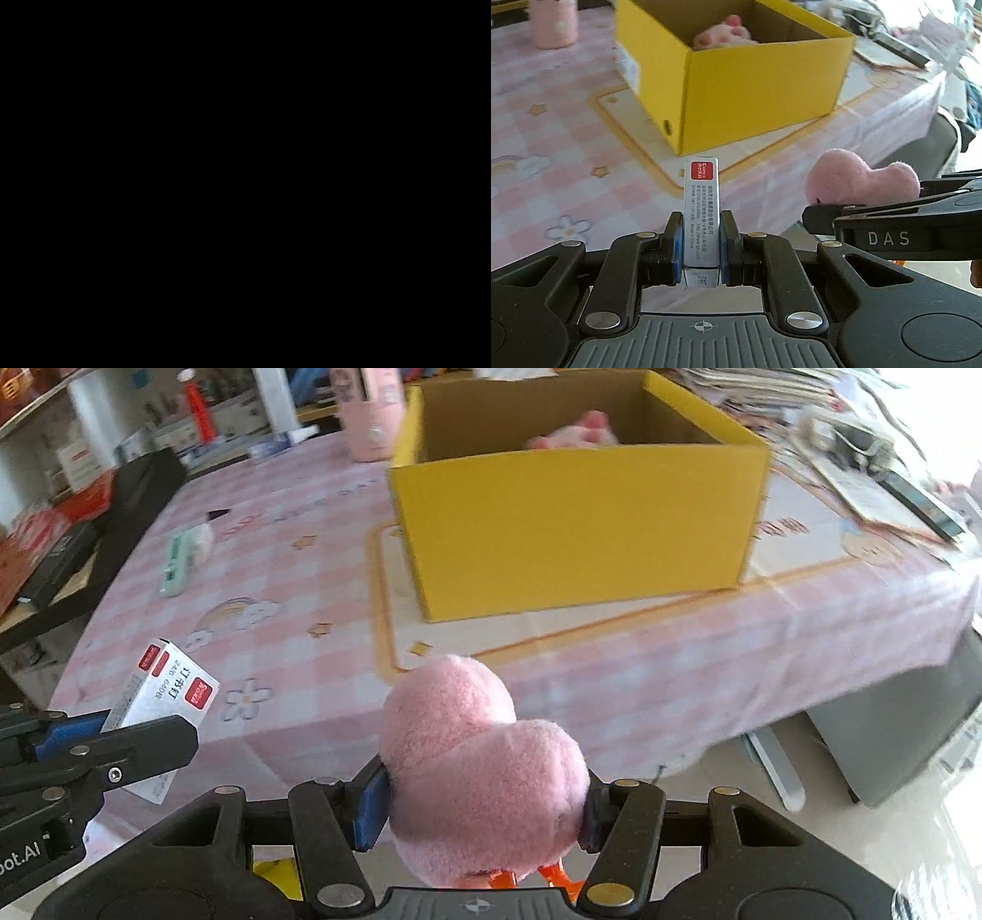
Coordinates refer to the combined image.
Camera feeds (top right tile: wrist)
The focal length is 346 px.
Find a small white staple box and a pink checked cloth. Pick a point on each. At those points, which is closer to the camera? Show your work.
Small white staple box: at (700, 211), depth ≈ 12.5 cm
Pink checked cloth: at (496, 142), depth ≈ 33.6 cm
Depths: 12.5 < 33.6
Closer to the camera: small white staple box
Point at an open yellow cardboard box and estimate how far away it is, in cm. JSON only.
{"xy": [736, 77], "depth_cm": 32.5}
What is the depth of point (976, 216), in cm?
10.0
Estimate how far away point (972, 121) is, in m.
1.267
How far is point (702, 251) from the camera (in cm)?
11.3
